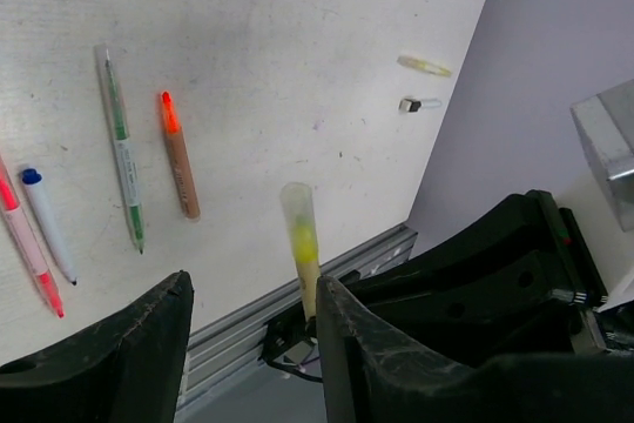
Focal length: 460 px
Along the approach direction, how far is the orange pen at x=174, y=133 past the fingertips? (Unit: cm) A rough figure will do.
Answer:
about 16 cm
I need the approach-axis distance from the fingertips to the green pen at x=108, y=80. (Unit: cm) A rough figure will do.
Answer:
about 14 cm
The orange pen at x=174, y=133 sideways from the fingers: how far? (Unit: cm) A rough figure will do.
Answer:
left 6 cm
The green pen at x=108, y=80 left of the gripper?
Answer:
yes
